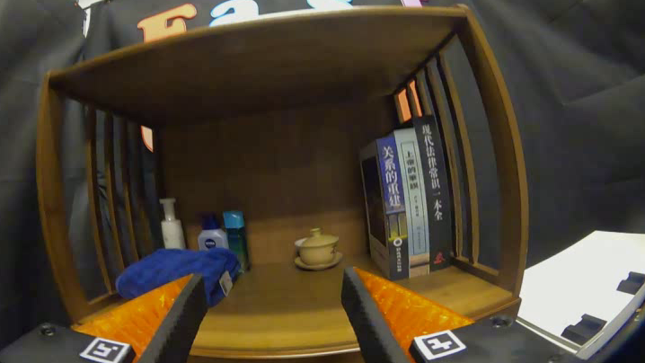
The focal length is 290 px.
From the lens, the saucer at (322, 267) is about 20.6 in away.
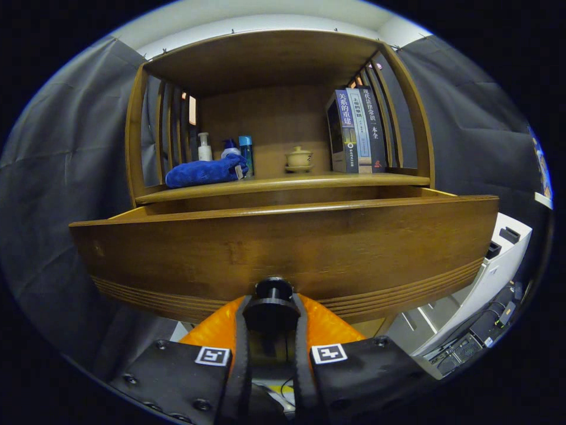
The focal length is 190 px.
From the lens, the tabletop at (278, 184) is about 11.4 in away.
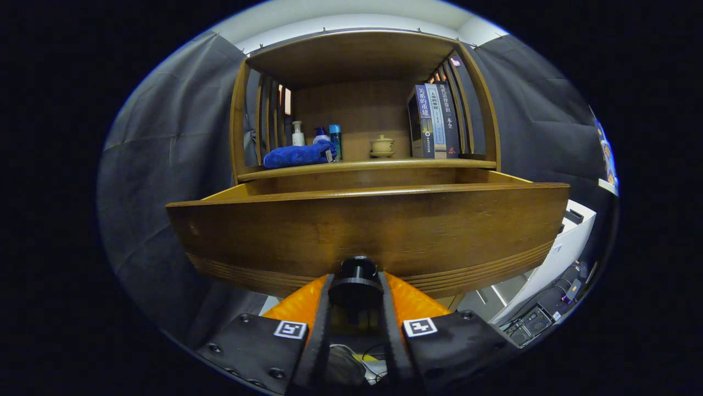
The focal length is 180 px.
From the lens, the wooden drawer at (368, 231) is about 5.3 in away.
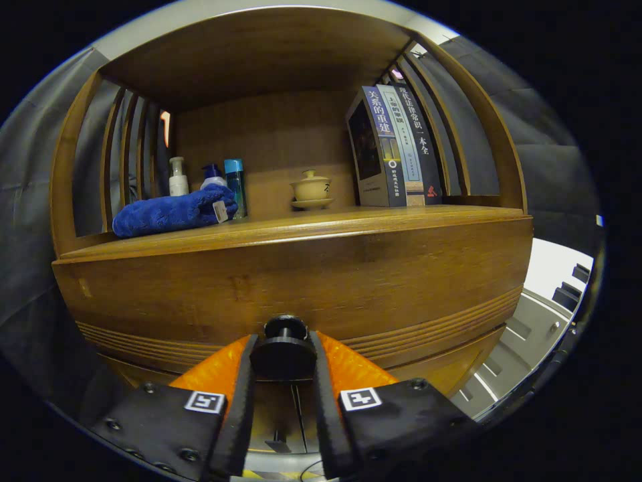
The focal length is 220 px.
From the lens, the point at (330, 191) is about 19.9 in away.
